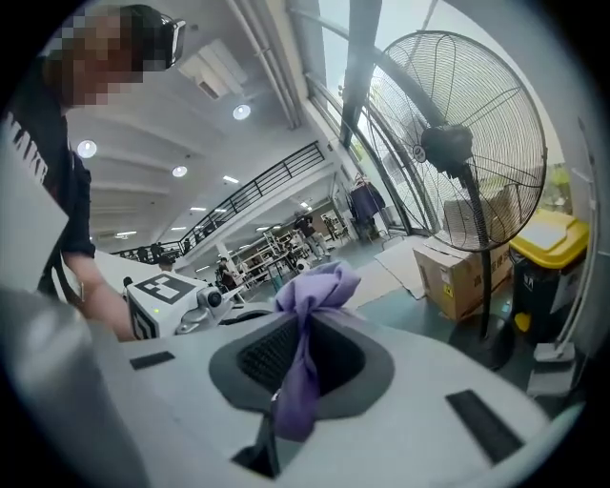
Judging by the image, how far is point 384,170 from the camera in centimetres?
224.4

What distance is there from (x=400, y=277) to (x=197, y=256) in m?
6.875

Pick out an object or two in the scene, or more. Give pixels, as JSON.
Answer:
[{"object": "purple garment", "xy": [310, 295]}, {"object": "tall standing fan", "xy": [467, 143]}, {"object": "cardboard box", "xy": [457, 276]}]

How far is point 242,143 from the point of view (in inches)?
172.10

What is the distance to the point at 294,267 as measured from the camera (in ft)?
12.803

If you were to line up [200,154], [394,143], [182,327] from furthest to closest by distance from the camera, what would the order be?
[200,154], [394,143], [182,327]

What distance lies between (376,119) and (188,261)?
7.815 meters

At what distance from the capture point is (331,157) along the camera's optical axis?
395.8 centimetres

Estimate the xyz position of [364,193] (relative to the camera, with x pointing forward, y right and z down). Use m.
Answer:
(2.720, 1.229, -0.939)

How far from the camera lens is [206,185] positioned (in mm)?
5137

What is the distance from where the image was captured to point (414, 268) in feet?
4.708

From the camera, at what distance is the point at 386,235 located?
10.369ft

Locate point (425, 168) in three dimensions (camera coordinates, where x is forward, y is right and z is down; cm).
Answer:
(130.9, 145.7, -86.3)

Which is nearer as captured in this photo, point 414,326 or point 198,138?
point 414,326

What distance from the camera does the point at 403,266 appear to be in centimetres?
160.8

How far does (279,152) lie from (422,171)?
15.472 ft

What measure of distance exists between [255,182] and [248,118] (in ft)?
7.390

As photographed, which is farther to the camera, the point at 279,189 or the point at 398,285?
the point at 279,189
